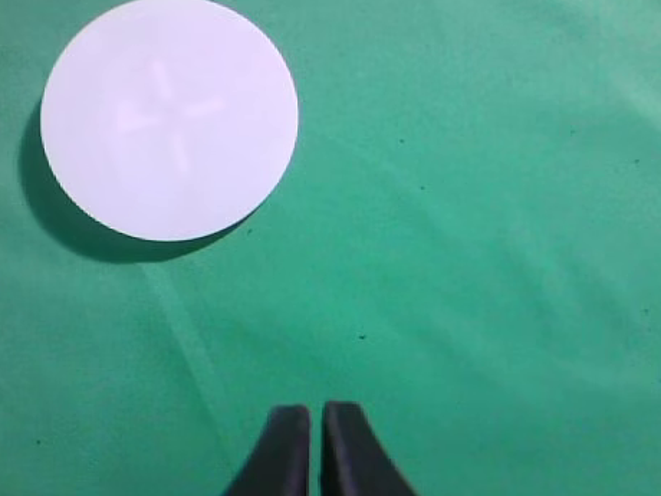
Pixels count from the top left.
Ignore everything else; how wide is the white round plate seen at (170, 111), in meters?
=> 0.119 m
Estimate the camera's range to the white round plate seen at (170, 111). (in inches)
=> Roughly 13.0 in.
